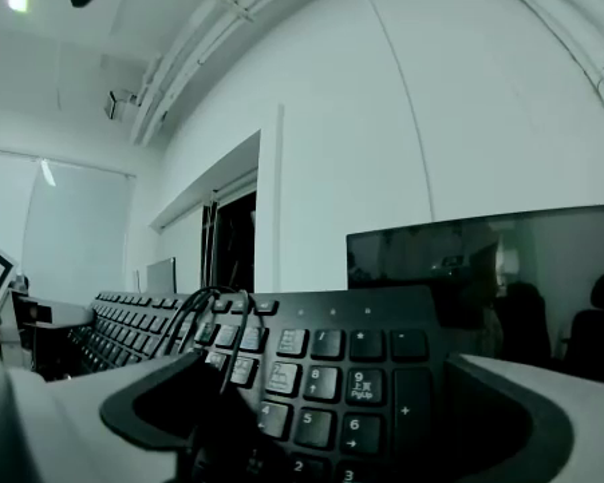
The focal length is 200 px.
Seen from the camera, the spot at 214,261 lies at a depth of 1.36m.
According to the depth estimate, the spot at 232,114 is 1.09m from the camera.
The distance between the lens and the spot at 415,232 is 0.21m.
